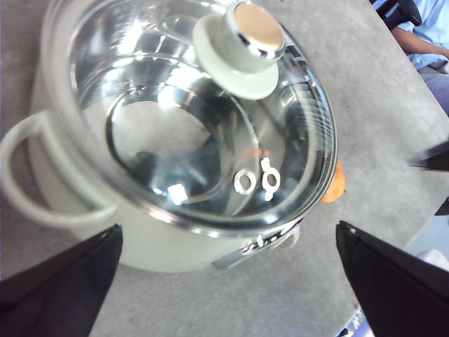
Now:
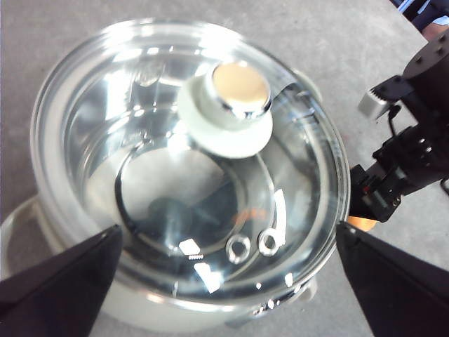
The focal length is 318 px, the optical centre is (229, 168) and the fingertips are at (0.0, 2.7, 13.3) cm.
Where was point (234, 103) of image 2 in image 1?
[252, 40]
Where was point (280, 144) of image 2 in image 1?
[266, 110]
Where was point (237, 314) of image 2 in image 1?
[226, 252]
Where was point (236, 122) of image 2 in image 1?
[250, 61]
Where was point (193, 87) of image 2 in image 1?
[209, 25]
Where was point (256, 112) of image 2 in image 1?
[270, 55]
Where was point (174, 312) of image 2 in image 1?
[176, 236]
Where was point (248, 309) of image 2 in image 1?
[239, 247]
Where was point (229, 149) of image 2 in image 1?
[238, 87]
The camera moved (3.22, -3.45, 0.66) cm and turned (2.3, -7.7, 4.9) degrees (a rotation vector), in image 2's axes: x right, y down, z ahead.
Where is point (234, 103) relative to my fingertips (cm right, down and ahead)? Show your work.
Match in image 1: (252, 40)
Lens distortion: small
Without the rotation = (252, 40) rotated by (-2.3, 7.7, -4.9) degrees = (284, 49)
Parallax in y = 49 − 103 = -54 px
Pixels from centre = 49 − 168 = -119 px
Depth = (focal length × move down − pixels from centre × move ahead) / parallax = (318 × (-3.45) − (-119) × 0.66) / (-54) = (-1097.1 − (-78.54)) / (-54) = -1018.56 / (-54) = 18.9 cm
Right of the camera = (x − centre x) × depth / focal length = (234 − 229) × 18.9 / 318 = 0.3 cm
Down from the camera = (y − centre y) × depth / focal length = (103 − 168) × 18.9 / 318 = -3.9 cm
From the fingertips = (right, down, depth) − fingertips = (0.3, -3.9, 18.9) − (0.0, 2.7, 13.3) = (0.3, -6.6, 5.6) cm
If I closed now, would that point be between the fingertips? no
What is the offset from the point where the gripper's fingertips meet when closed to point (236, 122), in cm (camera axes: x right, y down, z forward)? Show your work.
Match in image 1: (250, 61)
Lens distortion: small
Without the rotation = (250, 61) rotated by (-2.3, 7.7, -4.9) degrees = (284, 70)
Parallax in y = 70 − 122 = -52 px
Pixels from centre = 70 − 168 = -98 px
Depth = (focal length × move down − pixels from centre × move ahead) / parallax = (318 × (-3.45) − (-98) × 0.66) / (-52) = (-1097.1 − (-64.68)) / (-52) = -1032.42 / (-52) = 19.9 cm
Right of the camera = (x − centre x) × depth / focal length = (236 − 229) × 19.9 / 318 = 0.4 cm
Down from the camera = (y − centre y) × depth / focal length = (122 − 168) × 19.9 / 318 = -2.9 cm
From the fingertips = (right, down, depth) − fingertips = (0.4, -2.9, 19.9) − (0.0, 2.7, 13.3) = (0.4, -5.6, 6.6) cm
If I closed now, would that point be between the fingertips? no
